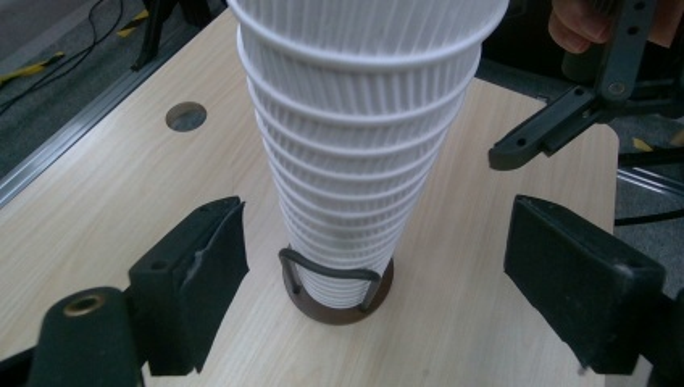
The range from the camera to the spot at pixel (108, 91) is 129 centimetres.
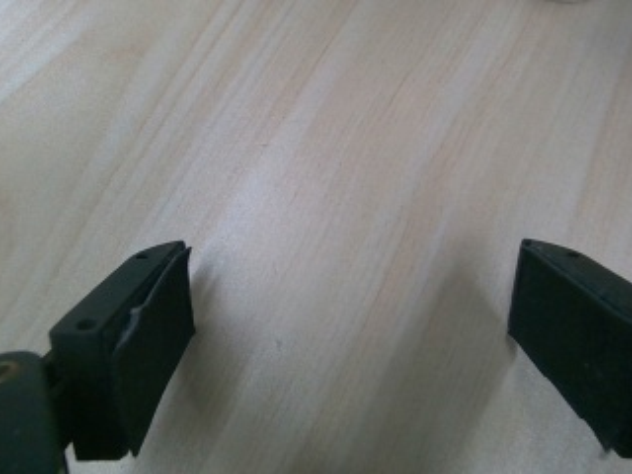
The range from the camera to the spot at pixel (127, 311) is 7 centimetres.
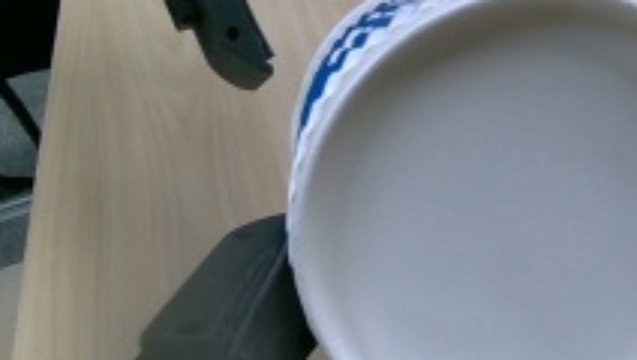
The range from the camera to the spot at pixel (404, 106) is 7 centimetres.
